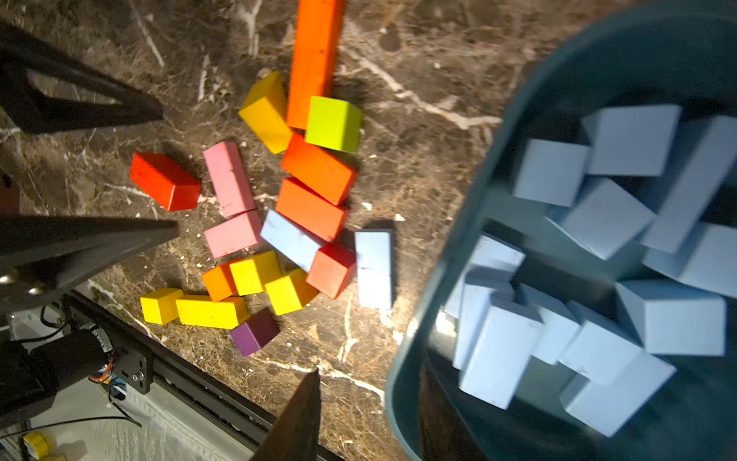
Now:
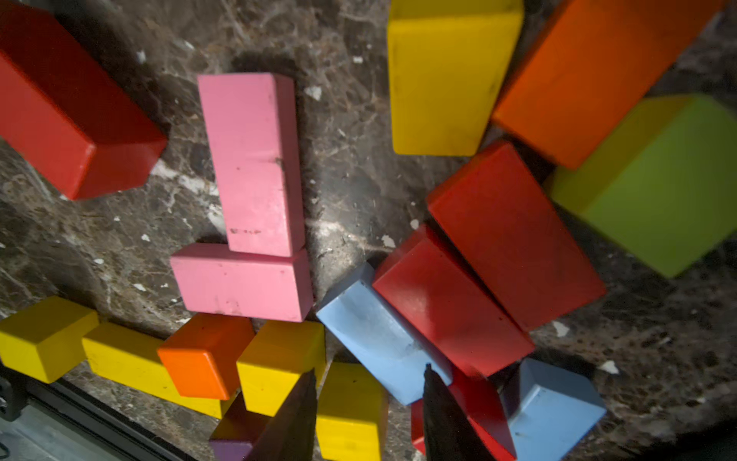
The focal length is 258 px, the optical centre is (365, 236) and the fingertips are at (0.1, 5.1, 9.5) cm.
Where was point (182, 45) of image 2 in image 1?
[202, 146]
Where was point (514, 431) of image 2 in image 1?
[360, 266]
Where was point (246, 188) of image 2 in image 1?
[224, 185]
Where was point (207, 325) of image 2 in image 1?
[222, 262]
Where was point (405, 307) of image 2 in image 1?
[291, 216]
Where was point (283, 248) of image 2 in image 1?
[241, 207]
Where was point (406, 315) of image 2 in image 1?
[293, 219]
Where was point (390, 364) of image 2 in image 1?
[296, 248]
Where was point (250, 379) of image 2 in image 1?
[237, 273]
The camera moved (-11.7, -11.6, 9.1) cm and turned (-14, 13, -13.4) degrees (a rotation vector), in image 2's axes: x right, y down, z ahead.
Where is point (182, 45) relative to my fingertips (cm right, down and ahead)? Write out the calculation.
Match in image 1: (202, 146)
Lens distortion: small
With the camera's turn undone = (202, 146) rotated by (14, -13, 13.4) degrees = (111, -24)
Parallax in x = 111 - 182 = -71 px
Pixels from centre = 111 - 365 = -254 px
Depth = (focal length * move right - pixels from centre * move ahead) / parallax = (258 * (-11.7) - (-254) * 9.1) / (-71) = (-3018.6 - (-2311.4)) / (-71) = -707.2 / (-71) = 10.0 cm
Right of the camera: about -7.1 cm
Down from the camera: about -6.9 cm
Offset = (right, down, depth) - fingertips = (-7.1, -6.9, 10.0) - (0.1, 5.1, 9.5) = (-7.2, -12.0, 0.5) cm
Between the fingers? no
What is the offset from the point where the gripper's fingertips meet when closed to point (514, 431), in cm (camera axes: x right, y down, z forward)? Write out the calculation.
Match in image 1: (360, 266)
Lens distortion: small
With the camera's turn undone = (360, 266) rotated by (14, -13, 13.4) degrees = (301, 194)
Parallax in y = 194 - 431 = -237 px
Pixels from centre = 194 - 236 = -42 px
Depth = (focal length * move down - pixels from centre * move ahead) / parallax = (258 * (-11.6) - (-42) * 9.1) / (-237) = (-2992.8 - (-382.2)) / (-237) = -2610.6 / (-237) = 11.0 cm
Right of the camera: about 6.4 cm
Down from the camera: about 7.7 cm
Offset = (right, down, depth) - fingertips = (6.4, 7.7, 11.0) - (0.1, 5.1, 9.5) = (6.3, 2.6, 1.5) cm
Between the fingers? no
